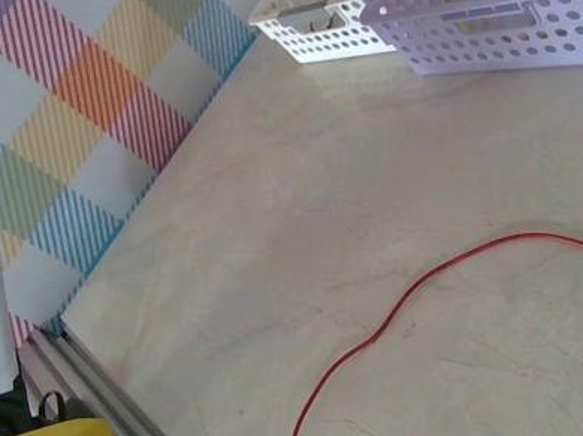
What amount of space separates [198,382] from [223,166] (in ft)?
0.922

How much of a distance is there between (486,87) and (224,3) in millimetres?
535

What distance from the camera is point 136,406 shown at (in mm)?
552

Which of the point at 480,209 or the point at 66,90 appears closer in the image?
the point at 480,209

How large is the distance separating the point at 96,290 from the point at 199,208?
0.179 metres

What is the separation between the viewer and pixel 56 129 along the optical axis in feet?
2.570

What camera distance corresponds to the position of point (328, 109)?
0.616 metres

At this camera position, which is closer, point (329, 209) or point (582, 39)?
point (582, 39)

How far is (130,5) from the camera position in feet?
2.665

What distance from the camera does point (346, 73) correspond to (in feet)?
2.081

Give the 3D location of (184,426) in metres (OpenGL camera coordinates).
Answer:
(-0.087, -0.172, -0.490)

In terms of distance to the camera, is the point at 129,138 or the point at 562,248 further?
the point at 129,138

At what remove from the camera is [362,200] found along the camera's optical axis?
0.497 m

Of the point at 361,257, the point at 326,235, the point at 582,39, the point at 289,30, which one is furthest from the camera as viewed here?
the point at 289,30

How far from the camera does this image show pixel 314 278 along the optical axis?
0.483 m

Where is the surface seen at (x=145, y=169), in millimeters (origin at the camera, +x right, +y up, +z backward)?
(-205, 69, -859)

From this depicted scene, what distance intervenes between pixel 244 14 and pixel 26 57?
320 mm

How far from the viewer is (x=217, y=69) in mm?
899

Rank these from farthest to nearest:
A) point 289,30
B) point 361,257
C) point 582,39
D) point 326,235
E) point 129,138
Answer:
point 129,138, point 289,30, point 326,235, point 361,257, point 582,39

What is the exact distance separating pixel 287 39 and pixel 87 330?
16.03 inches

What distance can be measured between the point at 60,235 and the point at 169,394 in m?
0.367

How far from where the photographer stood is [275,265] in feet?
1.733

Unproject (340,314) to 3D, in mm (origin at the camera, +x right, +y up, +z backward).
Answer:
(37, -73, -440)
